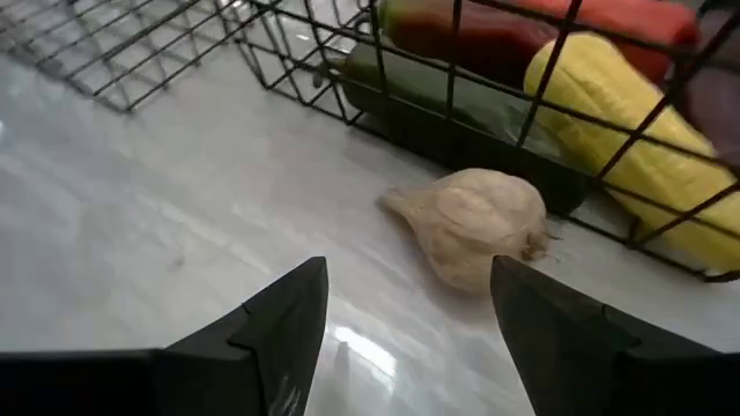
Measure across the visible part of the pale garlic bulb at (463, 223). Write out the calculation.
True span ~ 4.8 cm
Endpoints: (424, 254), (521, 179)
Span in pixels = sqrt((521 - 424)**2 + (254 - 179)**2) = 123 px
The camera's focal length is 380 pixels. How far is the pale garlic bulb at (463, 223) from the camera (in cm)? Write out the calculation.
Depth = focal length * true span / span in pixels = 380 * 4.8 / 123 = 14.8 cm
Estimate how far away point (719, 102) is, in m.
0.165
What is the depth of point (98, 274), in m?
0.166
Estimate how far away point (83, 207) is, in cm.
18.8
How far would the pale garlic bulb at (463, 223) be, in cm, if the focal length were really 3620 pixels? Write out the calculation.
Depth = focal length * true span / span in pixels = 3620 * 4.8 / 123 = 141.3 cm
